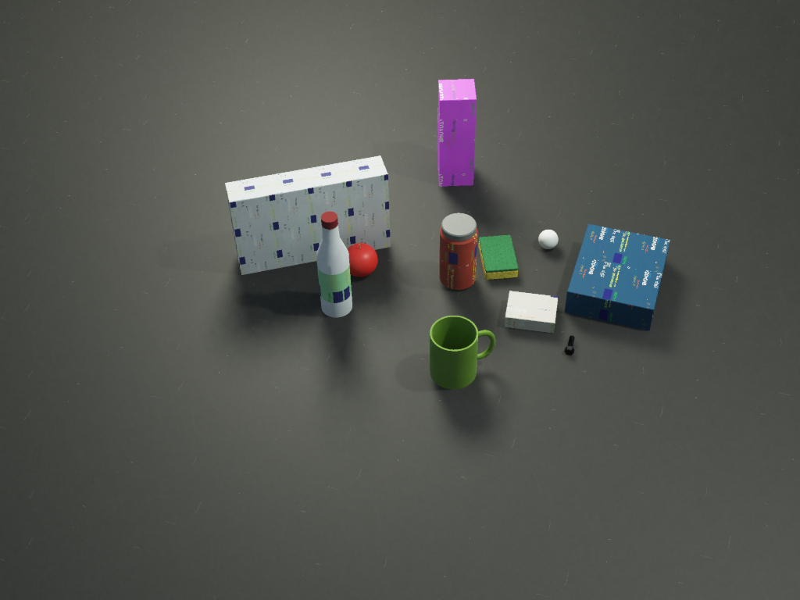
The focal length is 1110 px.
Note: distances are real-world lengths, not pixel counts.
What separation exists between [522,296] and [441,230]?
0.20 meters

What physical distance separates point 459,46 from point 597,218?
70.1 cm

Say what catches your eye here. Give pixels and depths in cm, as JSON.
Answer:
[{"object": "box", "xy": [297, 206], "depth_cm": 213.3}, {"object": "bottle", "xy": [333, 269], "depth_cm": 204.5}]

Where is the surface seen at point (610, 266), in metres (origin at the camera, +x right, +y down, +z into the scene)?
(0.404, -0.065, 2.137)

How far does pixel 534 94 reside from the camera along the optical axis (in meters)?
2.63

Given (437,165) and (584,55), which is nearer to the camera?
(437,165)

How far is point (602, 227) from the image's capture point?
7.262 feet

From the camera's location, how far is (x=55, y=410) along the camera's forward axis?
1990 millimetres

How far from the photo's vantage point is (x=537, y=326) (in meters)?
2.09

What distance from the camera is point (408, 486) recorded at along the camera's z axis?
1.86m

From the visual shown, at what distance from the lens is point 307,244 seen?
220.9 centimetres

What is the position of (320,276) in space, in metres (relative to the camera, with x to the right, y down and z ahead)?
(-0.148, -0.044, 2.072)

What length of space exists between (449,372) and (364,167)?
450 millimetres

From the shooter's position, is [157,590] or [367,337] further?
[367,337]

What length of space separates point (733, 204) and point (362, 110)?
2.832 ft

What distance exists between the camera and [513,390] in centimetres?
200.2

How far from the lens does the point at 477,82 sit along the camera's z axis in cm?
266.8

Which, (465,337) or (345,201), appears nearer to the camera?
(465,337)
